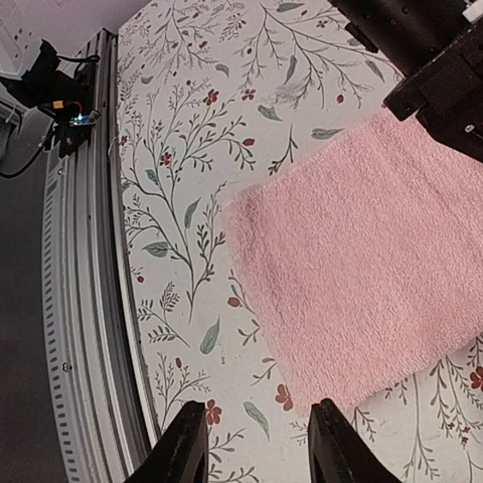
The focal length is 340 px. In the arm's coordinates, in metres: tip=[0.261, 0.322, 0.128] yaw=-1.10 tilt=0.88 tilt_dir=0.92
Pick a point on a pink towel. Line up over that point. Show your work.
Pink towel: pixel (390, 247)
Going straight down, the gripper lands at: (344, 379)
Error right in the picture ≈ 0.035 m
Error up in the picture ≈ 0.076 m
Picture right, in the arm's axes = (cos(yaw), sin(yaw)) = (cos(-1.10), sin(-1.10)) = (0.454, -0.891)
Picture up, in the arm's axes = (-sin(yaw), cos(yaw)) = (0.891, 0.454)
Move = error right × picture right + error up × picture up = 0.035 × (0.454, -0.891) + 0.076 × (0.891, 0.454) = (0.084, 0.003) m
New position = tip + move = (0.261, 0.322) + (0.084, 0.003) = (0.345, 0.325) m
Length of the move = √(0.084² + 0.003²) = 0.084 m
Lined up already (within 0.02 m)? 0.084 ≥ 0.02, so no
